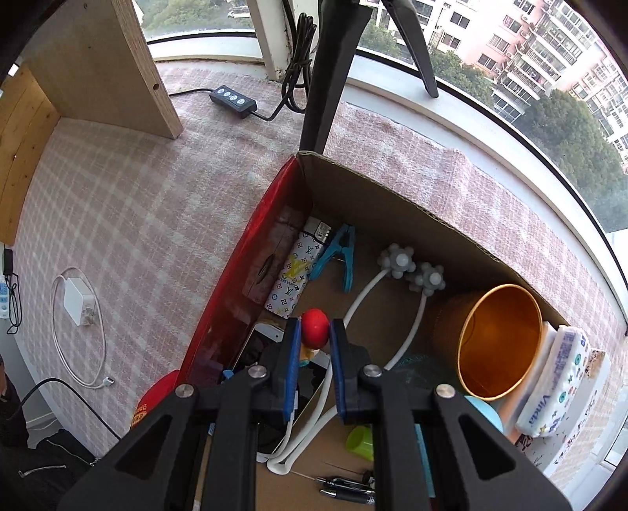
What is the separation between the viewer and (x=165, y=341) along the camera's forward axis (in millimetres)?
191

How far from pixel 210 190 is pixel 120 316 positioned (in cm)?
17.1

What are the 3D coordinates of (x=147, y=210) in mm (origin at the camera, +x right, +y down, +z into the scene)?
(-171, -52, 201)

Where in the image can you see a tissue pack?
[557, 377]

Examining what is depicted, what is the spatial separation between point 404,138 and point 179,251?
23.3 cm

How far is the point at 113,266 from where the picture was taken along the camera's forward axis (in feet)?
0.653

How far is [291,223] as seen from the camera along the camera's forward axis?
0.488 feet

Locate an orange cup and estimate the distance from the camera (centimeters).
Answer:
(497, 333), 13.5 centimeters

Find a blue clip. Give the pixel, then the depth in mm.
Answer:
(349, 259), 173 mm

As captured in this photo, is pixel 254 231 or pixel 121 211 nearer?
pixel 254 231

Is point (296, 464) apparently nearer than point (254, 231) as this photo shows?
No

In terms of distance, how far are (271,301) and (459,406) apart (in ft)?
0.477

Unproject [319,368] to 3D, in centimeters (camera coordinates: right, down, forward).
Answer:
(0.4, 8.1, 17.3)

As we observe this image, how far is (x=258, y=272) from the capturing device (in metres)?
0.138

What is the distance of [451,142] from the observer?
19.4cm

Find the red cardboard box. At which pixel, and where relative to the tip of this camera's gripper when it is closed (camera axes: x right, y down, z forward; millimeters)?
[251,267], offset (-34, -33, -7)

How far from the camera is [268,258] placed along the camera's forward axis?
0.462 ft

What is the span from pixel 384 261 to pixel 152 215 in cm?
21.8

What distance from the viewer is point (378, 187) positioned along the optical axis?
0.351ft

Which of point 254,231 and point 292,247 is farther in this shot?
point 292,247

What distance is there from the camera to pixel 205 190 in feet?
0.655

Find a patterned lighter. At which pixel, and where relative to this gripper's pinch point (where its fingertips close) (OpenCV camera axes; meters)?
(292, 279), offset (-0.017, -0.023, 0.049)
